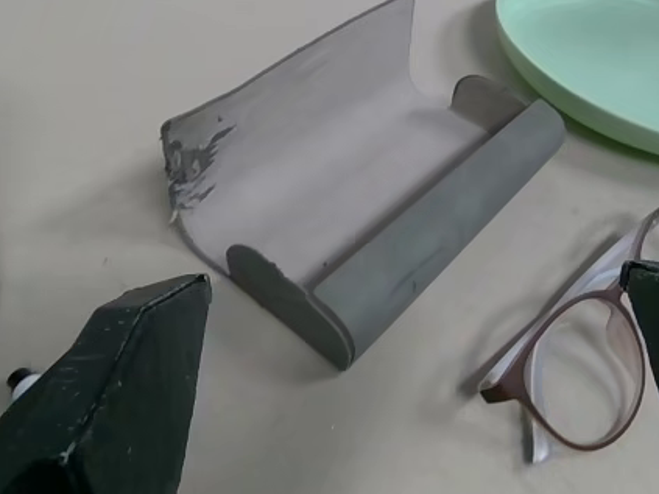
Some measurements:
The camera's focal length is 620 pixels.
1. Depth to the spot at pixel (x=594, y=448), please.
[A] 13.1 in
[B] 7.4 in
[B] 7.4 in
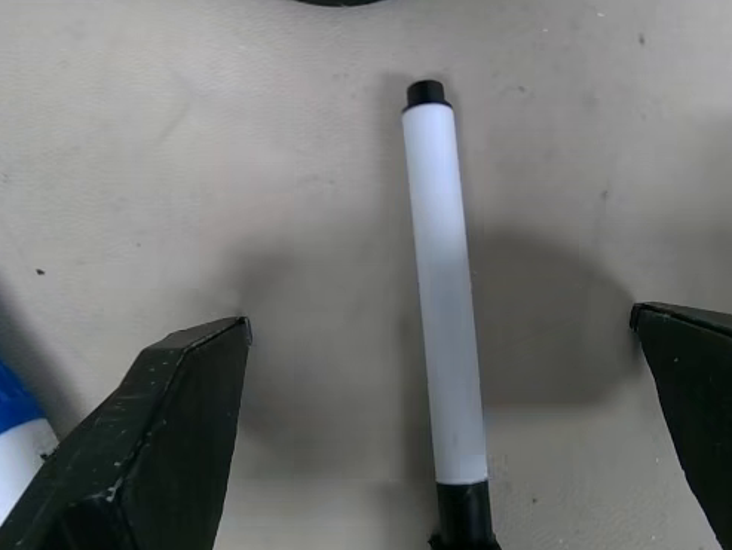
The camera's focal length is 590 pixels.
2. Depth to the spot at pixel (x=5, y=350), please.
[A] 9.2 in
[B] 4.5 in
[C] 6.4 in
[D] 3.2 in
[B] 4.5 in
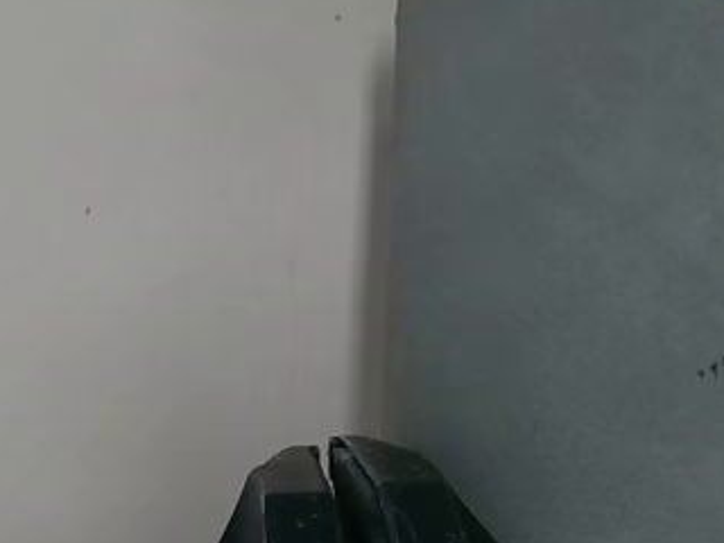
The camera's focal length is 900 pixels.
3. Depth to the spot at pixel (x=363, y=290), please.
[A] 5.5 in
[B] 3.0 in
[A] 5.5 in
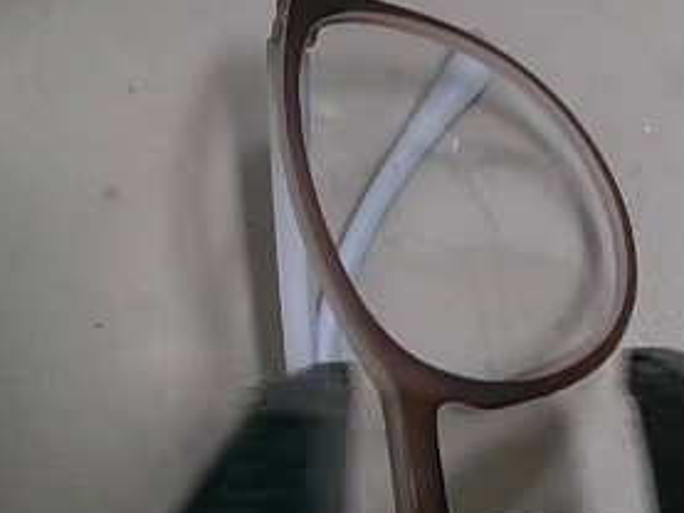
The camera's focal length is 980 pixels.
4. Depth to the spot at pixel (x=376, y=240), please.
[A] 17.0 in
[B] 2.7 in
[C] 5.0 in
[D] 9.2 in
[C] 5.0 in
